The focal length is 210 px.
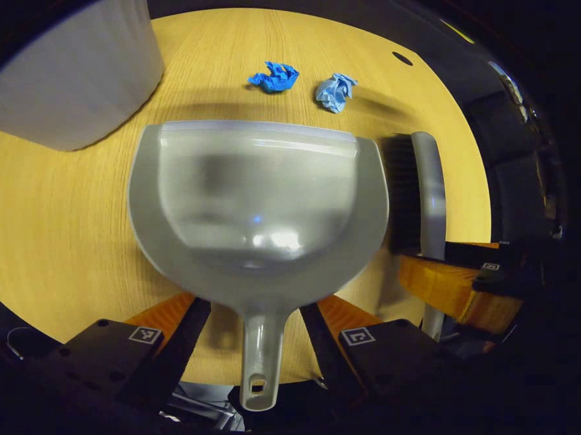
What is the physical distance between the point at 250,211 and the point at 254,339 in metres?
0.098

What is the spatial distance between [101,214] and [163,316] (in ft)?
0.442

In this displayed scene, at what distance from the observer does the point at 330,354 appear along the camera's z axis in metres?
0.076

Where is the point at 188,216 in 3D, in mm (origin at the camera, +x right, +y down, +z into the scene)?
(-73, -1, 135)

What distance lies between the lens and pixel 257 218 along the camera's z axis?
0.487ft

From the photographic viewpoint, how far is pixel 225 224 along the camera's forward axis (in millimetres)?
142

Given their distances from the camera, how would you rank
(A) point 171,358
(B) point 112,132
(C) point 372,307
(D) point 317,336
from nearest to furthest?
(A) point 171,358 < (D) point 317,336 < (B) point 112,132 < (C) point 372,307

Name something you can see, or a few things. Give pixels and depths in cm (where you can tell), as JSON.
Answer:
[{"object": "white ribbed garbage bin", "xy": [77, 77]}, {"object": "grey dustpan", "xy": [256, 207], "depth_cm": 14.8}, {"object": "wooden desktop", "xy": [58, 240]}, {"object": "broom", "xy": [426, 187]}]

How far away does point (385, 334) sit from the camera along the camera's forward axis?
0.242 ft

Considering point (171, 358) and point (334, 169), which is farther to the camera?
point (334, 169)

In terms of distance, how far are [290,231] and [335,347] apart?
9.8 cm

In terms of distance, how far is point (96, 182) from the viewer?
130mm

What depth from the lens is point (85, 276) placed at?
0.398ft

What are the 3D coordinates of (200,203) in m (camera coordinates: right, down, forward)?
(-0.065, -0.012, 0.138)

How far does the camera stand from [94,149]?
0.415 ft

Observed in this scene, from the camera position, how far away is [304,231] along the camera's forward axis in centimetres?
15.4

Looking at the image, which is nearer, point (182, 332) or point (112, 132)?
point (182, 332)

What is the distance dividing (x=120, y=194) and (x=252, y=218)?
0.420 feet
